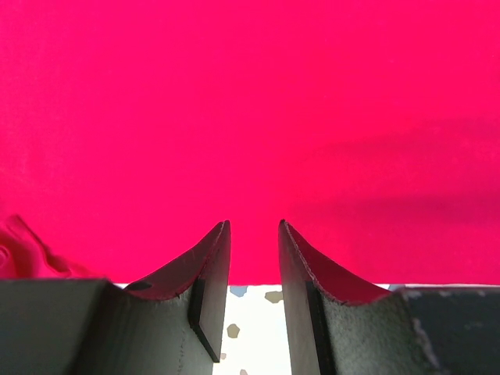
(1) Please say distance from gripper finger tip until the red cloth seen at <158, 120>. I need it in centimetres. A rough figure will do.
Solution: approx. 15 cm
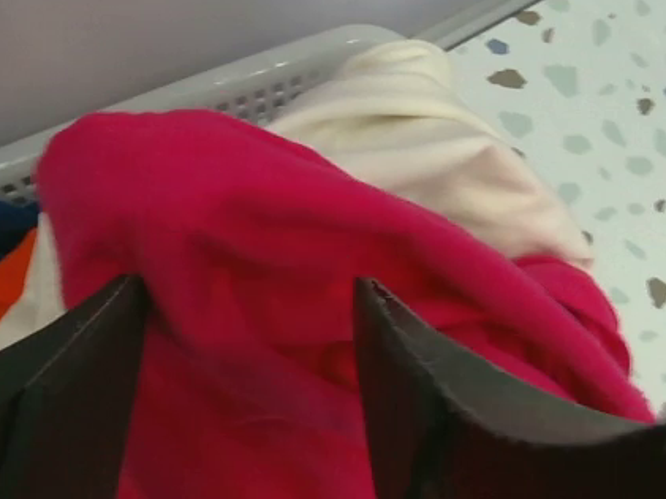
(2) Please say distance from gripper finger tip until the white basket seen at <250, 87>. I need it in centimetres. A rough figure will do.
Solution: approx. 18 cm
